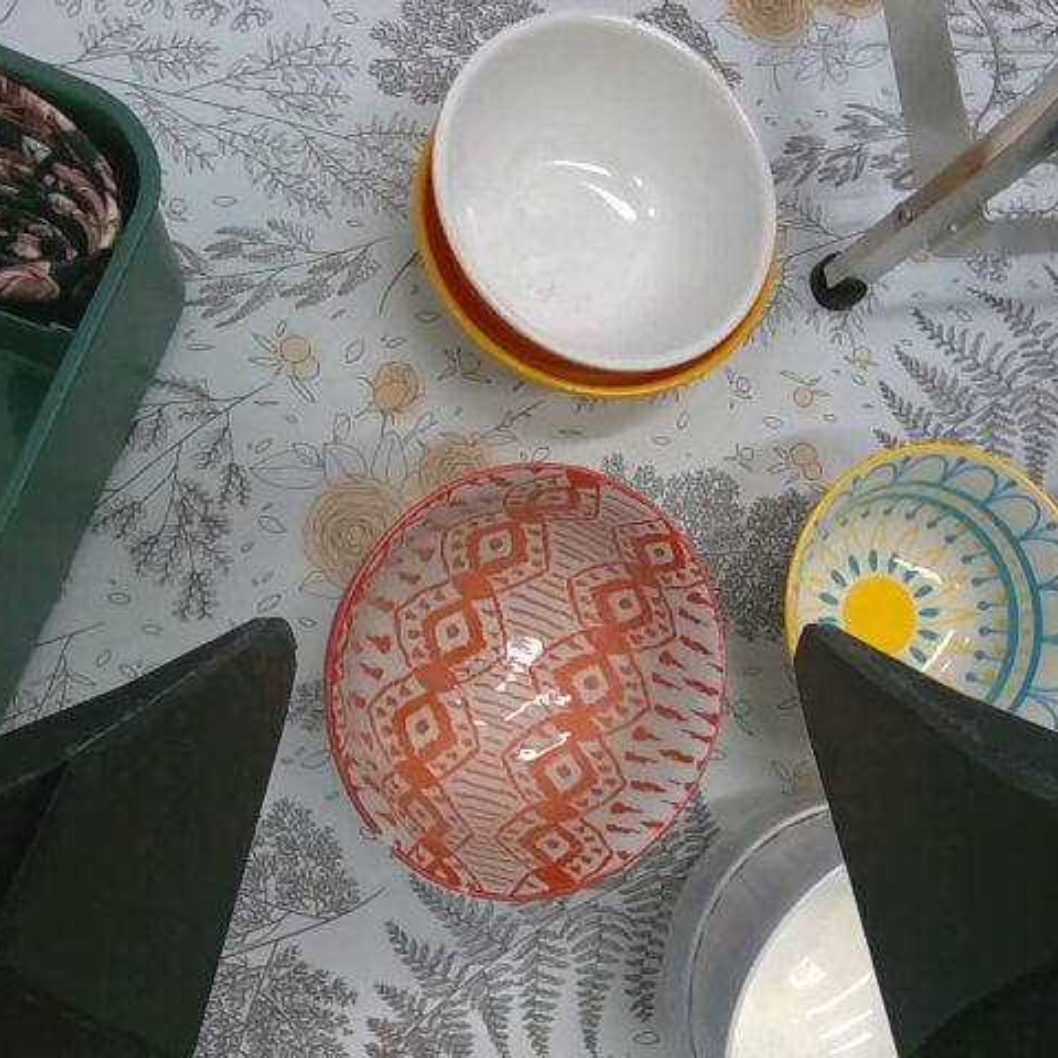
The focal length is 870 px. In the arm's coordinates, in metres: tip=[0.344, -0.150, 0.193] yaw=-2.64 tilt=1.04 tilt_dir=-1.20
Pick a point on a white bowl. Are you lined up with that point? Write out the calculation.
White bowl: at (605, 188)
Going straight down, the gripper lands at: (460, 653)
Offset right in the image ~ 0.050 m
Offset up in the image ~ 0.170 m
Image right, in the arm's axes = (cos(yaw), sin(yaw)) = (cos(-2.64), sin(-2.64)) = (-0.877, -0.481)
Image up, in the arm's axes = (-sin(yaw), cos(yaw)) = (0.481, -0.877)
Move = offset right * image right + offset up * image up = 0.050 * (-0.877, -0.481) + 0.170 * (0.481, -0.877) = (0.038, -0.173) m
Target = tip + move = (0.344, -0.150) + (0.038, -0.173) = (0.382, -0.323) m
Distance to move = sqrt(0.038**2 + (-0.173)**2) = 0.177 m
Lined up (within 0.02 m)? 0.177 >= 0.02, so no
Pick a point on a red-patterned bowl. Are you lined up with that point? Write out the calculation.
Red-patterned bowl: at (527, 649)
Going straight down, the gripper lands at: (460, 653)
Offset right in the image ~ 0.022 m
Offset up in the image ~ 0.003 m
Image right, in the arm's axes = (cos(yaw), sin(yaw)) = (cos(-2.64), sin(-2.64)) = (-0.877, -0.481)
Image up, in the arm's axes = (-sin(yaw), cos(yaw)) = (0.481, -0.877)
Move = offset right * image right + offset up * image up = 0.022 * (-0.877, -0.481) + 0.003 * (0.481, -0.877) = (-0.018, -0.013) m
Target = tip + move = (0.344, -0.150) + (-0.018, -0.013) = (0.326, -0.163) m
Distance to move = sqrt((-0.018)**2 + (-0.013)**2) = 0.022 m
Lined up (within 0.02 m)? 0.022 >= 0.02, so no
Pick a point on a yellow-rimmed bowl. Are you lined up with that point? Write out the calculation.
Yellow-rimmed bowl: at (937, 556)
Going straight down, the gripper lands at: (460, 653)
Offset right in the image ~ 0.191 m
Offset up in the image ~ 0.040 m
Image right, in the arm's axes = (cos(yaw), sin(yaw)) = (cos(-2.64), sin(-2.64)) = (-0.877, -0.481)
Image up, in the arm's axes = (-sin(yaw), cos(yaw)) = (0.481, -0.877)
Move = offset right * image right + offset up * image up = 0.191 * (-0.877, -0.481) + 0.040 * (0.481, -0.877) = (-0.148, -0.127) m
Target = tip + move = (0.344, -0.150) + (-0.148, -0.127) = (0.196, -0.277) m
Distance to move = sqrt((-0.148)**2 + (-0.127)**2) = 0.195 m
Lined up (within 0.02 m)? 0.195 >= 0.02, so no
